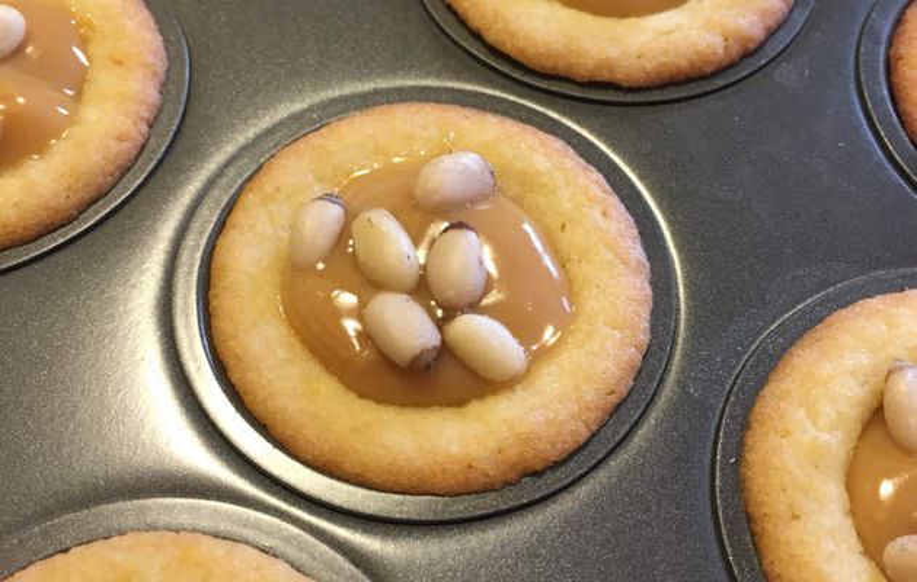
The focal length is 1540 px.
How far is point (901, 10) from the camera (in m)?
0.256
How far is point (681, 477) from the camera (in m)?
0.215
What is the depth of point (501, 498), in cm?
21.1
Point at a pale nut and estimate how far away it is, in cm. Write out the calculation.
Pixel: (456, 268)
Edge pixels: (456, 309), (457, 223)
Size in the image = √((457 - 456)² + (309 - 223)²) = 86 px
Real size ≈ 1.2 cm
Distance from the camera = focal length · real size / size in the image = 1540 · 1.2 / 86 = 21.5 cm
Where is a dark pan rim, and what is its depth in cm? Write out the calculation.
Pixel: (366, 496)
Edge pixels: (173, 322), (680, 309)
Size in the image = √((680 - 173)² + (322 - 309)²) = 507 px
Real size ≈ 7.2 cm
Distance from the camera = focal length · real size / size in the image = 1540 · 7.2 / 507 = 21.9 cm
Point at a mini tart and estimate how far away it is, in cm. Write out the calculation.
Pixel: (433, 431)
Edge pixels: (210, 309), (646, 309)
Size in the image = 646 - 210 = 436 px
Real size ≈ 6.2 cm
Distance from the camera = focal length · real size / size in the image = 1540 · 6.2 / 436 = 21.9 cm
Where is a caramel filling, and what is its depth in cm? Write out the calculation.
Pixel: (348, 291)
Edge pixels: (287, 317), (561, 268)
Size in the image = √((561 - 287)² + (317 - 268)²) = 278 px
Real size ≈ 3.9 cm
Distance from the camera = focal length · real size / size in the image = 1540 · 3.9 / 278 = 21.6 cm
